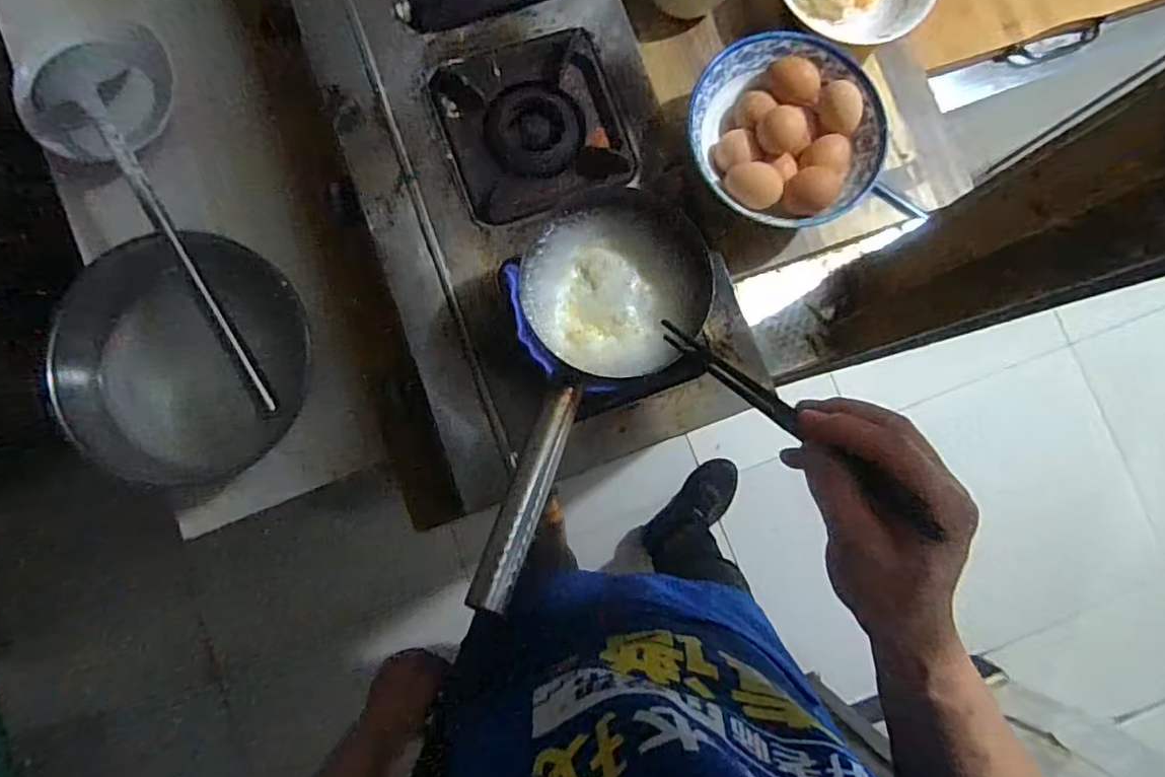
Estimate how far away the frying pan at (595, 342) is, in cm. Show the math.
Endpoints: (554, 214), (509, 600)
True span ≈ 32.0 cm
Span in pixels = √((554 - 509)² + (600 - 214)²) = 389 px
Focal length ≈ 610 px
Depth = focal length × true span / span in pixels = 610 × 32.0 / 389 = 50.2 cm
